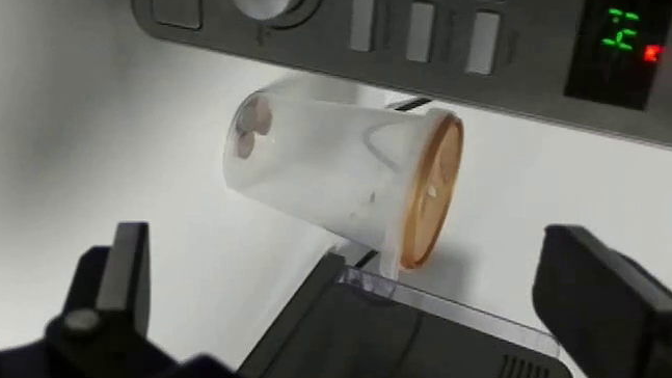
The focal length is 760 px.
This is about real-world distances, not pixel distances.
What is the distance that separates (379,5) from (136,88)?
14.6 cm

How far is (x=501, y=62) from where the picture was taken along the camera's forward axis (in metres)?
0.27

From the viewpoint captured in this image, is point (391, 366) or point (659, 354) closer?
point (659, 354)

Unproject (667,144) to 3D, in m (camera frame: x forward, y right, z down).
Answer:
(0.261, 0.103, -0.014)

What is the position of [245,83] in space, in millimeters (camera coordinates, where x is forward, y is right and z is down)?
(476, -57, -67)

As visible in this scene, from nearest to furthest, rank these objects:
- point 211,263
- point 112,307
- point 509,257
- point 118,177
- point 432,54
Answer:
point 112,307
point 432,54
point 118,177
point 211,263
point 509,257

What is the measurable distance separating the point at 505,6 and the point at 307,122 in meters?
0.21

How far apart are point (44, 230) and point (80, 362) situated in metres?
0.25

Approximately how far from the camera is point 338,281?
0.70 m

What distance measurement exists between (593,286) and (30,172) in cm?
24.0

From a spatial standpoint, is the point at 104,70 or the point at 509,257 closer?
the point at 104,70

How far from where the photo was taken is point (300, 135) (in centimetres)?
45.5

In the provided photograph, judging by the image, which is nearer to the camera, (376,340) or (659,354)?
(659,354)

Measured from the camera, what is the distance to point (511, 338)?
25.09 inches

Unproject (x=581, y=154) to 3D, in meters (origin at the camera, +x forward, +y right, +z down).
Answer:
(0.819, 0.242, -0.036)

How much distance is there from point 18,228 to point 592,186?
650 mm

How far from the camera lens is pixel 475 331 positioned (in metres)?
0.64

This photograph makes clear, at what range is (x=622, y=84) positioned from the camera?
0.844 feet

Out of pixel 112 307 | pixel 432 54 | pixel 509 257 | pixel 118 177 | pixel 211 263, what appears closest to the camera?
pixel 112 307

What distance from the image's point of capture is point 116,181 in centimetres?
37.5

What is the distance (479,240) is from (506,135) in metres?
0.14

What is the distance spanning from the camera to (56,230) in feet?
1.11

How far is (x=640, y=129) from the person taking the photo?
26.2 centimetres
